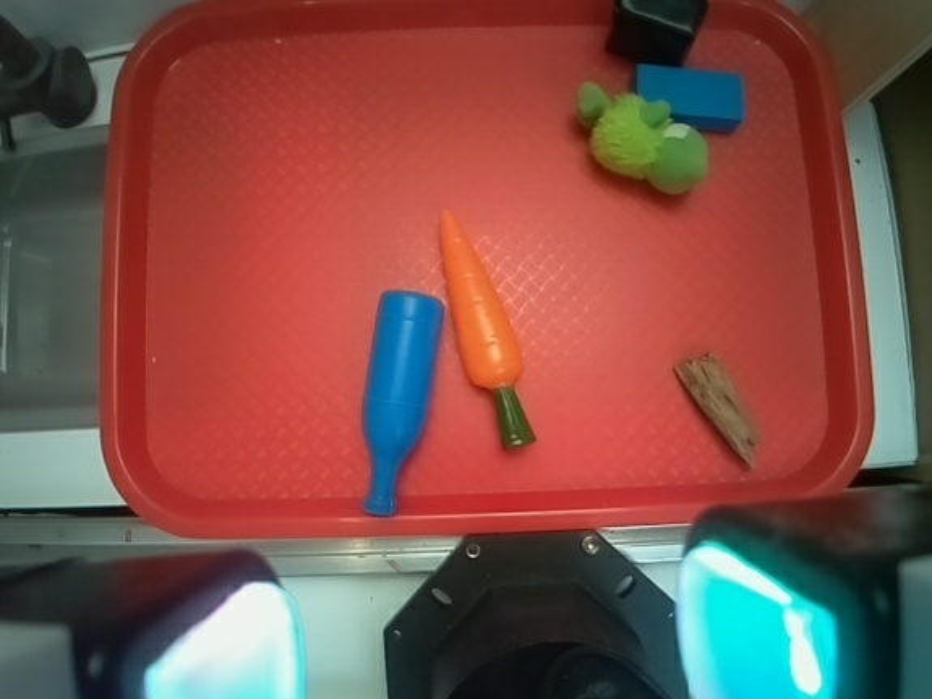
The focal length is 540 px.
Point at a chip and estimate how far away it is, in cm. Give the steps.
Location: (718, 404)
Edge pixels: (689, 358), (755, 448)
Span in pixels = sqrt((755 - 689)^2 + (448 - 358)^2) = 112 px
Physical span: about 6.2 cm
Distance from the camera = focal length * physical span / span in pixels = 540 * 6.2 / 112 = 29.9 cm
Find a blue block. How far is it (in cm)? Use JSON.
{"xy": [689, 98], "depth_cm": 29.3}
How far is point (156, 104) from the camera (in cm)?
30.2
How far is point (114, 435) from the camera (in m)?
0.28
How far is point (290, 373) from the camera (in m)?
0.29
